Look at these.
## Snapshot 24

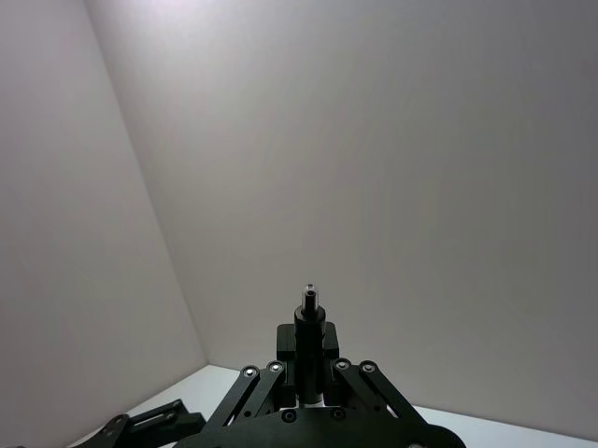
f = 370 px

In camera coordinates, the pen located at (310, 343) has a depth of 14.5 cm.
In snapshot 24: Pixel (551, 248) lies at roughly 36.9 cm from the camera.
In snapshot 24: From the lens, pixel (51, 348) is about 74.0 cm away.
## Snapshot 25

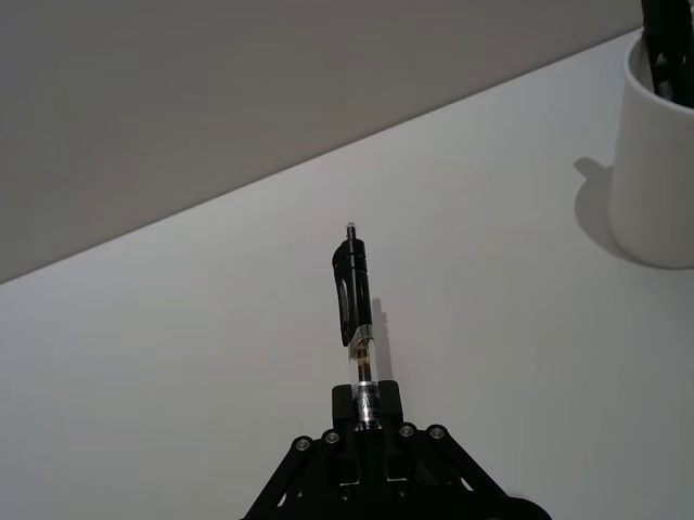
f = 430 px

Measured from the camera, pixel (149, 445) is 25.1 cm away.
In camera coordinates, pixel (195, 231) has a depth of 35.3 cm.
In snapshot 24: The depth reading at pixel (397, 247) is 49.2 cm.
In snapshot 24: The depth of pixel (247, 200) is 68.0 cm.
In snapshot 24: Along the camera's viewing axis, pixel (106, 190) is 85.5 cm out.
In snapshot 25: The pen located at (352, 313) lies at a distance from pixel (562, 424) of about 12.2 cm.
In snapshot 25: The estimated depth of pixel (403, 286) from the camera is 27.7 cm.
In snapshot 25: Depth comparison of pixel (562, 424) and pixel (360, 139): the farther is pixel (360, 139).
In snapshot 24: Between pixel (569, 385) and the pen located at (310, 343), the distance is 39.8 cm.
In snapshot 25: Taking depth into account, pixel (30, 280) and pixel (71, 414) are 15.2 cm apart.
